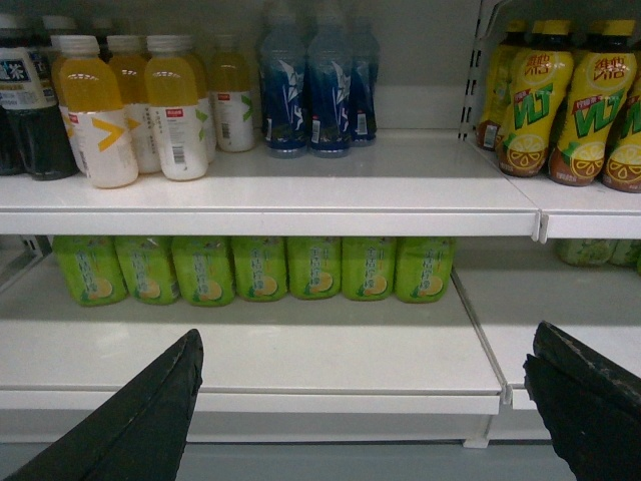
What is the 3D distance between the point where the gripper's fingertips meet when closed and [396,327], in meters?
0.615

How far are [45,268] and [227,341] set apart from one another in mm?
497

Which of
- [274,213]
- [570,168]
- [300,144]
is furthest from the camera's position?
[300,144]

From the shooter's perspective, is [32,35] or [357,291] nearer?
[32,35]

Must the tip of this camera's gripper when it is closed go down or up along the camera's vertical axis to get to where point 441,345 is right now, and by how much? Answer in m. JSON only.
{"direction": "down", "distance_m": 0.138}

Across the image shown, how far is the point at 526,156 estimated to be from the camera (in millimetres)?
576

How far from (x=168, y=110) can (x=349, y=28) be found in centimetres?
31.5

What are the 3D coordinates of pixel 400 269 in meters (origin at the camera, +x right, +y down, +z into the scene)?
(0.129, 0.038, 0.715)

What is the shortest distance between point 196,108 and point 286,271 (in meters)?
0.321

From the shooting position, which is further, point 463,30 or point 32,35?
point 463,30

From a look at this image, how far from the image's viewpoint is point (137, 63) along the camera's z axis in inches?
21.37

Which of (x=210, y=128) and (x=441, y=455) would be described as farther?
(x=441, y=455)

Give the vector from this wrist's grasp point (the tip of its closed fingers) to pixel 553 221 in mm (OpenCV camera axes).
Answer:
(268, -55, 387)

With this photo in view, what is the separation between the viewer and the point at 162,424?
0.078 metres

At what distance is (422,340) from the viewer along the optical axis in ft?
2.197

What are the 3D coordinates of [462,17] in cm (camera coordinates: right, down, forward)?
(23.4, -40.1, 69.1)

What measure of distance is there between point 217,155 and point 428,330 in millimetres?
468

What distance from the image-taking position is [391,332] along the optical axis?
68.6cm

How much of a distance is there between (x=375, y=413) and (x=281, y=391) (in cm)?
14.2

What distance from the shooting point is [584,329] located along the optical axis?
2.258 feet

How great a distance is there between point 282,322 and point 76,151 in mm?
410

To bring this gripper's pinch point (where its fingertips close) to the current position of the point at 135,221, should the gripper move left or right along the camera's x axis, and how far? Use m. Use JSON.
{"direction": "left", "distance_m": 0.245}

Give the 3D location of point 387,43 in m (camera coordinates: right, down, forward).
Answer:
(0.106, -0.363, 0.707)

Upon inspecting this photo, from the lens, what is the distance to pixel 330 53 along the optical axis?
1.991 feet

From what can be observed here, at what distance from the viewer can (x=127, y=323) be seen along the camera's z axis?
2.304 feet

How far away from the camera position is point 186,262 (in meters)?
0.683

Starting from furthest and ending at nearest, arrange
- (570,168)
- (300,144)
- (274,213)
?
(300,144)
(570,168)
(274,213)
